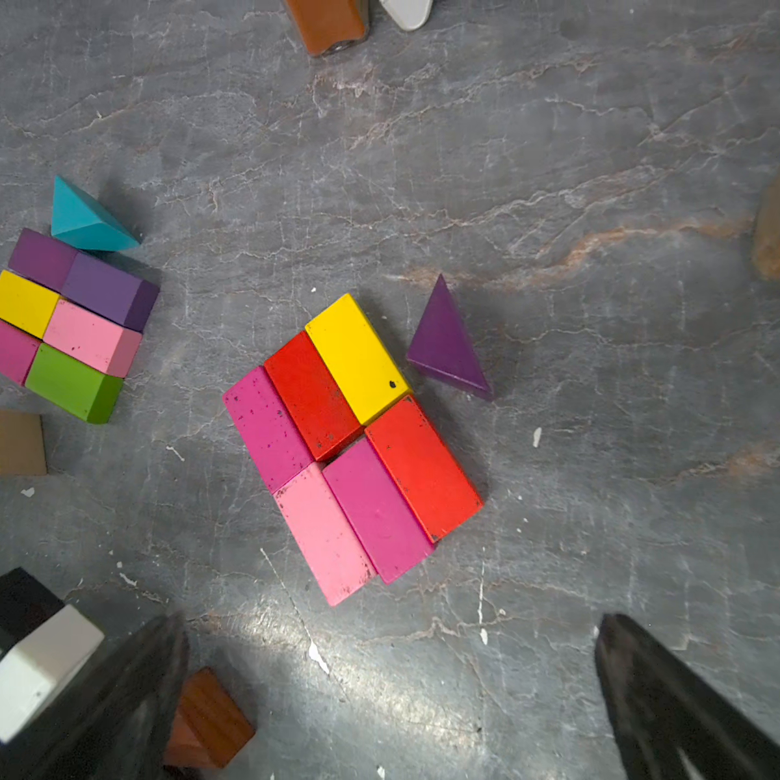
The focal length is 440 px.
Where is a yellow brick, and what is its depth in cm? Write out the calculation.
Pixel: (372, 383)
Edges: (326, 310), (386, 408)
Size in the image = sqrt((386 - 326)^2 + (408 - 310)^2) = 115 px
Real size ≈ 6.0 cm
Depth = focal length * real size / size in the image = 440 * 6.0 / 115 = 23.0 cm
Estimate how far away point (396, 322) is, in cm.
23.8
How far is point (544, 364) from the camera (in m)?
0.214
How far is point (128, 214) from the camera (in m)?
0.301
